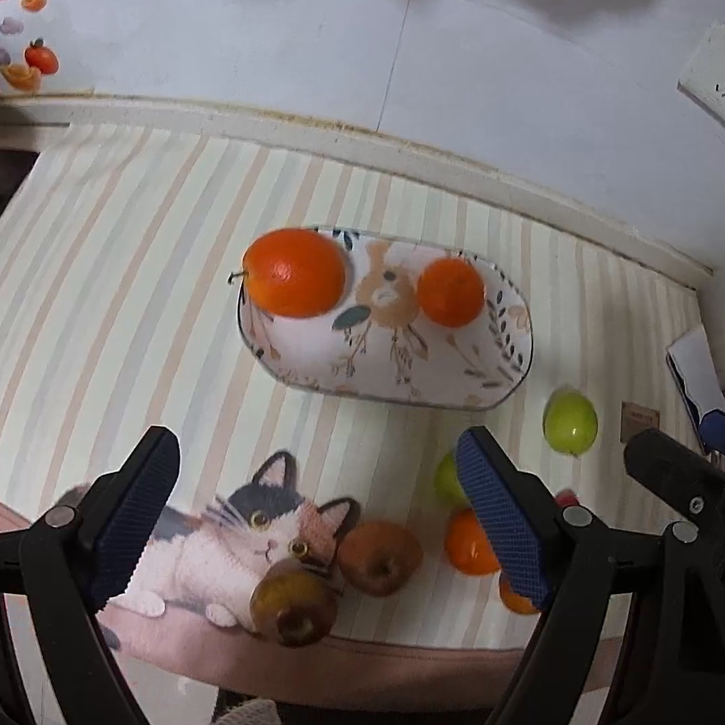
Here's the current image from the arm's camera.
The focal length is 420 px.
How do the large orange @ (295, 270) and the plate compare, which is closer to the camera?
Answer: the large orange
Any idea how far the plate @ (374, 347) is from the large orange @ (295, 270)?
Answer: 4.2 inches
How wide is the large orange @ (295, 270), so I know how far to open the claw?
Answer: 3.2 inches
